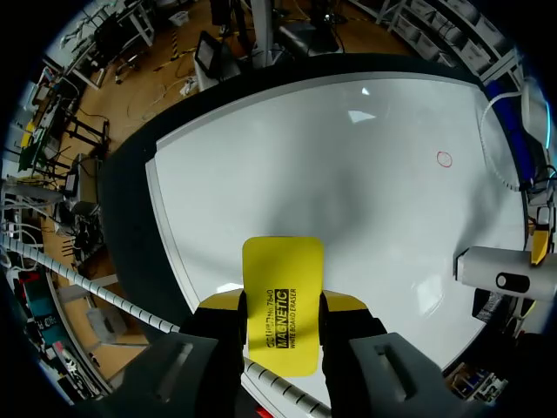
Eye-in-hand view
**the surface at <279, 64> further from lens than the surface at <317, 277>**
yes

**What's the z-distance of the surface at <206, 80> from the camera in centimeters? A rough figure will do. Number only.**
67

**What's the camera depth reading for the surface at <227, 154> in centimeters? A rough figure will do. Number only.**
18

